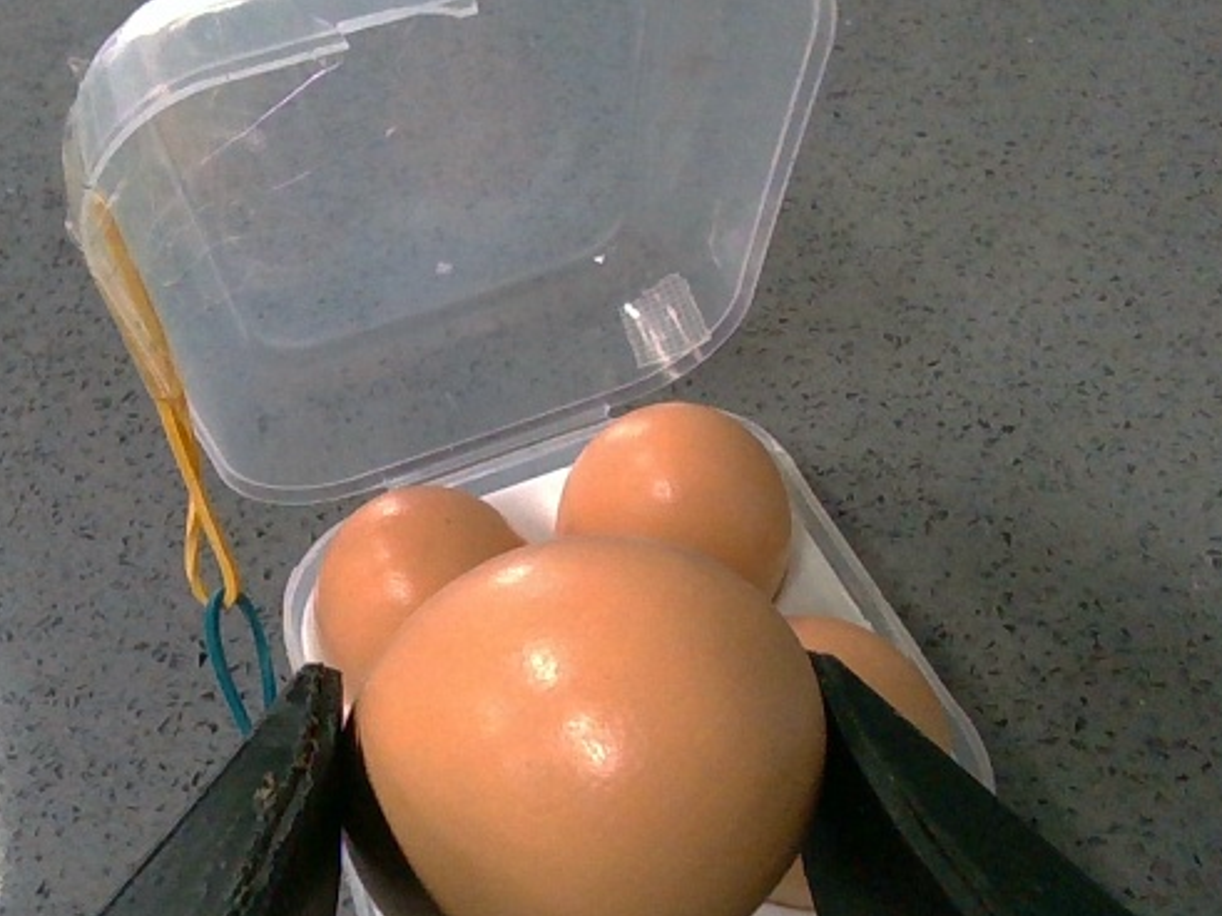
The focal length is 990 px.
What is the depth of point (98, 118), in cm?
11.7
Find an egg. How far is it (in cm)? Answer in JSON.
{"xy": [680, 476], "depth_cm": 16.7}
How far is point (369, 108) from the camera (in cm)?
14.6
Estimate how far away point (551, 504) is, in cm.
19.0
